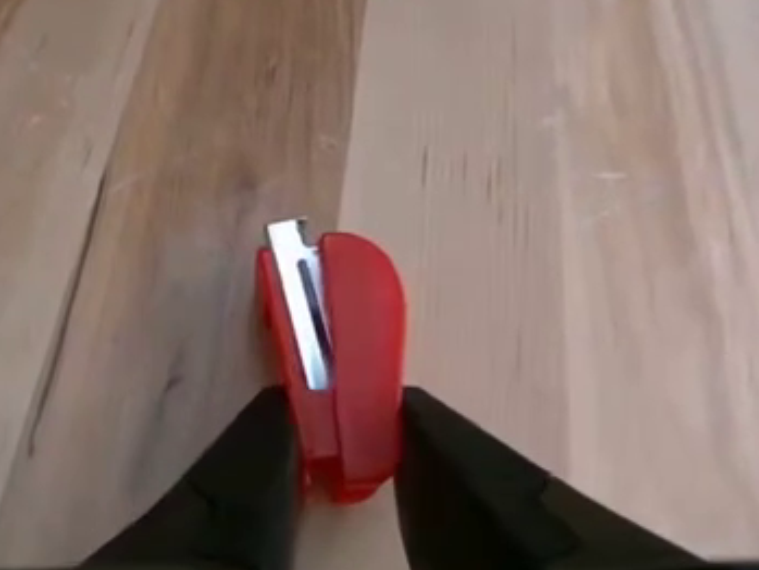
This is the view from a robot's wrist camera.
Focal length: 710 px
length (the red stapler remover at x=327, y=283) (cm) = 3.8
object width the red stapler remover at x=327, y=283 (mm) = 19
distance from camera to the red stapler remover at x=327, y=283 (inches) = 4.3
